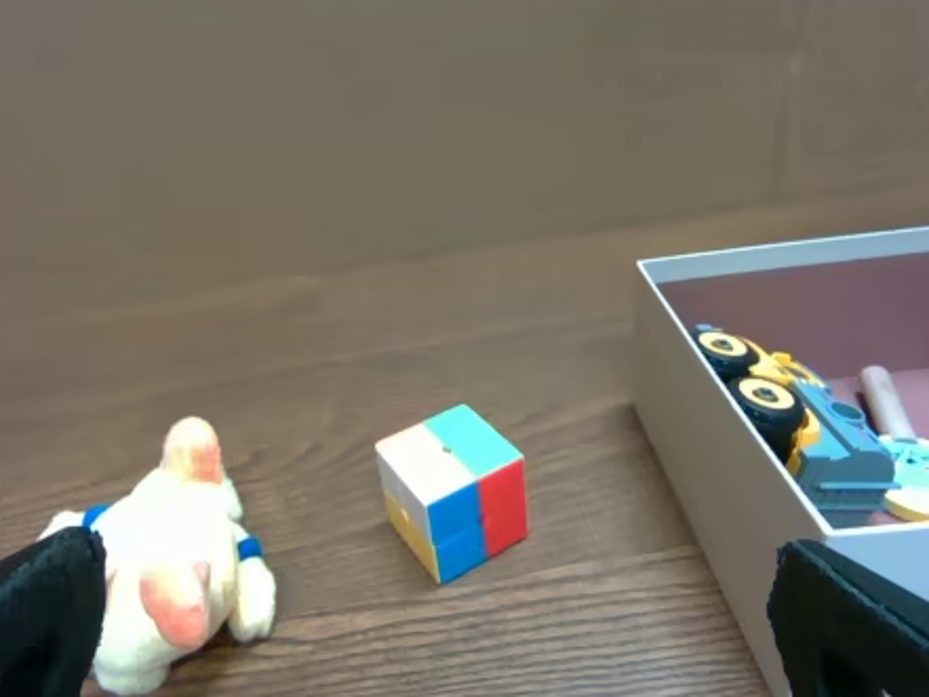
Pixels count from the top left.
Prompt: camera to the colour-block cube at (451, 466) distance pls
Roughly is fine.
Response: 291 mm or so.

Prompt: Relative to my fingertips, how far to the side is the colour-block cube at (451, 466)? Roughly is fine.
Response: Approximately 5 mm to the right.

